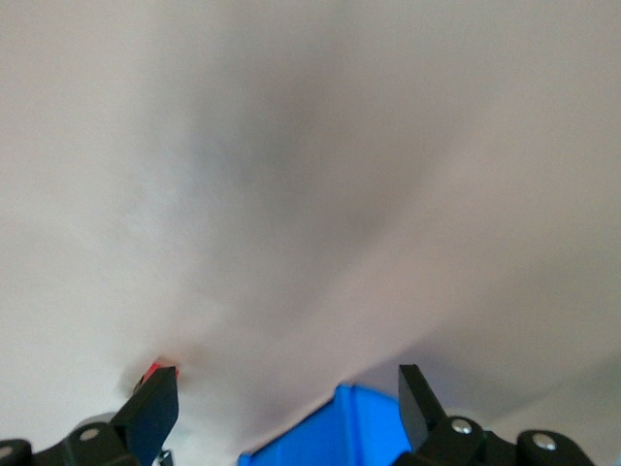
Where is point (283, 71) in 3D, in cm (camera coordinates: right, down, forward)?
(-2.0, -11.3, 25.8)

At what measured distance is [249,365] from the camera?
1.634ft

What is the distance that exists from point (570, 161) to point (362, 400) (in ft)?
1.249

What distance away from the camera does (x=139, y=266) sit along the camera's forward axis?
37.8 cm

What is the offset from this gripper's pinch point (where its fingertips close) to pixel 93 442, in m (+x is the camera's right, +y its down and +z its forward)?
(-0.048, -0.004, -0.065)

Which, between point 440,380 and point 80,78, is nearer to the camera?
point 80,78

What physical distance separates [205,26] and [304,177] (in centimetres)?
12.9

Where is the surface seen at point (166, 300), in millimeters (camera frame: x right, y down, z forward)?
(-161, 73, 412)

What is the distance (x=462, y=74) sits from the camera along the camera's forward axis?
0.856 ft

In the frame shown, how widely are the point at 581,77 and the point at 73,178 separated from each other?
1.307ft

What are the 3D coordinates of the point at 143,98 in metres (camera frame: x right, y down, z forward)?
(-0.123, -0.098, 0.269)

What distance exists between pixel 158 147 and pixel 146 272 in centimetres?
14.8

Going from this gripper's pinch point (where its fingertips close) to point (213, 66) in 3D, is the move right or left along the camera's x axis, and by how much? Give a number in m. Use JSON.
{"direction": "left", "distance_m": 0.057}

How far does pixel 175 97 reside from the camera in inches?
10.58

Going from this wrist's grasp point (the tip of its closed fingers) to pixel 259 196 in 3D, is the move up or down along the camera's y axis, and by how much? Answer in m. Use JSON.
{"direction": "up", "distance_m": 0.093}

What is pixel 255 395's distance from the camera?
55.0 cm

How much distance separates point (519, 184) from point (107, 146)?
0.341 metres

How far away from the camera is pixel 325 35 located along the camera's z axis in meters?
0.244

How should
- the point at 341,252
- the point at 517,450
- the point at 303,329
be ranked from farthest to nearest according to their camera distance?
the point at 303,329
the point at 341,252
the point at 517,450

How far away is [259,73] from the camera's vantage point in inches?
10.20

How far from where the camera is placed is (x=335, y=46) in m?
0.248

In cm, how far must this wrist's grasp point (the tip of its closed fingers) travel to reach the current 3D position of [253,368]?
36.7

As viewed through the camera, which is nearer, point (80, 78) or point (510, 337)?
point (80, 78)

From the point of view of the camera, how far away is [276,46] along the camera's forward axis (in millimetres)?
248

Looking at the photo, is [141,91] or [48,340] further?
[48,340]

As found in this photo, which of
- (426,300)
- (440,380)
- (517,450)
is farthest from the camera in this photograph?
(440,380)

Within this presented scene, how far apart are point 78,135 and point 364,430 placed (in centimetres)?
44.8
